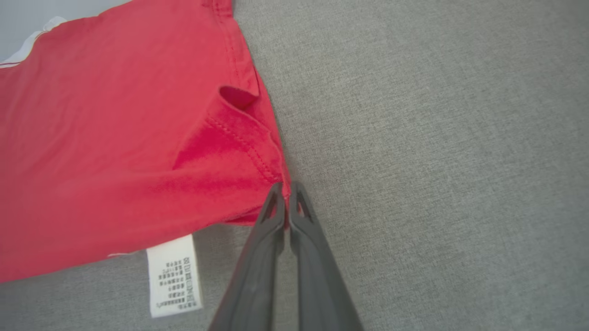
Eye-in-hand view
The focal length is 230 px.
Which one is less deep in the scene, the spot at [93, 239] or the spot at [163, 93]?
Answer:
the spot at [93, 239]
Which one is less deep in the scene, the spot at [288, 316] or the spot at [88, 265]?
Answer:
the spot at [288, 316]
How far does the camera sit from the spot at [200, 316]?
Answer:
5.2 in
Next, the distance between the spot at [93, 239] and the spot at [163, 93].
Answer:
4.7 in
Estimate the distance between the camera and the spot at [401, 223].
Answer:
5.1 in
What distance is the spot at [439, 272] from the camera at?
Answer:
4.7 in
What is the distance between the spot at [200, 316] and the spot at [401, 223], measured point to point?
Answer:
5.2 in
